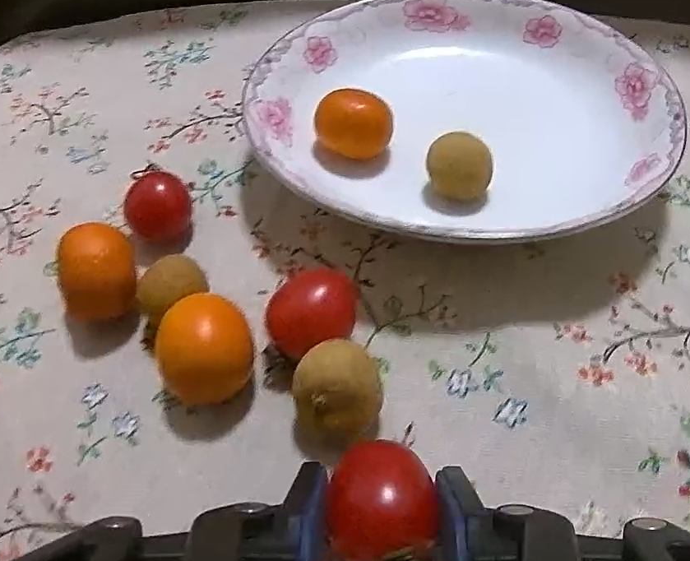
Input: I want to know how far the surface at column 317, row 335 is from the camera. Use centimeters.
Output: ~17.8 centimeters
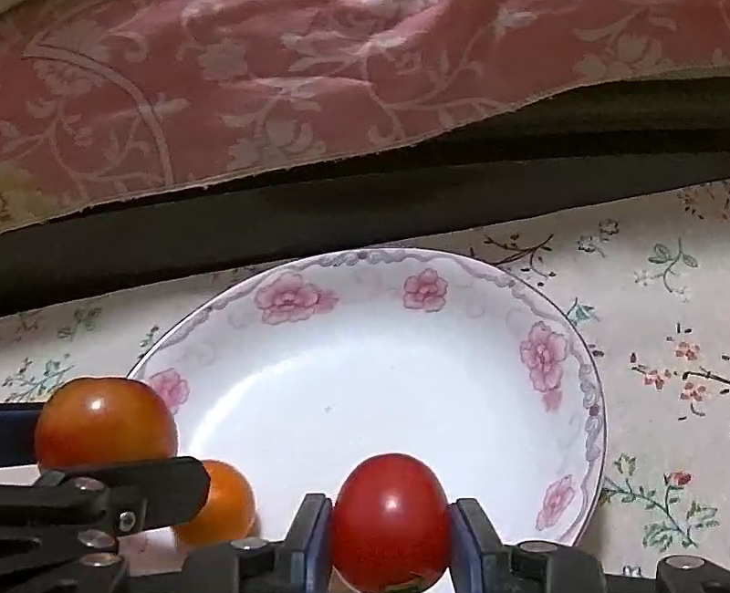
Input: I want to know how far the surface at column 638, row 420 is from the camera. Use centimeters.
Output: ~22.7 centimeters
